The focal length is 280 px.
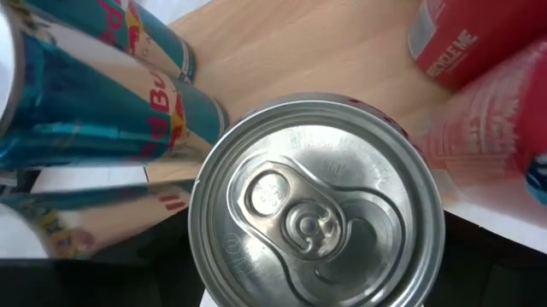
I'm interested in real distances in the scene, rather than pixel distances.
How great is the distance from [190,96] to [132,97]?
0.151 ft

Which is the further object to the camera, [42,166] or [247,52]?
[247,52]

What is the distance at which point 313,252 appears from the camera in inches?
2.65

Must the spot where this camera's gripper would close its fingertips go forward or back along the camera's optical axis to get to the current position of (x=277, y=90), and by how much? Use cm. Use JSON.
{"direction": "forward", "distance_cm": 7.7}

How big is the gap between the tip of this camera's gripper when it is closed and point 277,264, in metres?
0.04

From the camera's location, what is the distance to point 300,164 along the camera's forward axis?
6.9 centimetres

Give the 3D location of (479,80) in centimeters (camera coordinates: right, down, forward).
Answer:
(7.9, -3.0, 10.6)

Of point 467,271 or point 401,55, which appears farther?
point 401,55

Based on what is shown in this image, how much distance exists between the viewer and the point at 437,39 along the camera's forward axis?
0.413 feet

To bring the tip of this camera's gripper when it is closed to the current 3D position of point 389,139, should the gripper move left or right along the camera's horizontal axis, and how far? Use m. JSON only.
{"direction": "right", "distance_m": 0.017}

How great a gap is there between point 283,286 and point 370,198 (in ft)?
0.10

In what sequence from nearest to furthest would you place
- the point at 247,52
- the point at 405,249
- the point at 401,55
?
the point at 405,249 < the point at 401,55 < the point at 247,52

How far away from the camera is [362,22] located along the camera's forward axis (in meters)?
0.18

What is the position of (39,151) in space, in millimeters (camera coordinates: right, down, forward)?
(-71, -1, 83)

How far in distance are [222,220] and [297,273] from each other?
2.3 centimetres

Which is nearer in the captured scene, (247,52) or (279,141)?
(279,141)

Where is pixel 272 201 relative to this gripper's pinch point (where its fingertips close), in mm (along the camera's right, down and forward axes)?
(-11, -8, -41)

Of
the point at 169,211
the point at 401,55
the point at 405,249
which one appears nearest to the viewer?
the point at 405,249

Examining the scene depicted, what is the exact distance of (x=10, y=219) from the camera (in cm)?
6.9

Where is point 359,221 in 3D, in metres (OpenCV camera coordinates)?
(0.020, 0.016, 0.067)

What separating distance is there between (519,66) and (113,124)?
13.1 cm

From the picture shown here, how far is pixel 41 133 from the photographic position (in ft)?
0.26

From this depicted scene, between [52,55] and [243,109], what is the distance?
0.395ft

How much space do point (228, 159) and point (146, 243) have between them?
0.03 meters

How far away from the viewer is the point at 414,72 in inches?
6.64

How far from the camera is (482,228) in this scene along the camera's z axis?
0.240ft

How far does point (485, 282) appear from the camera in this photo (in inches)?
2.37
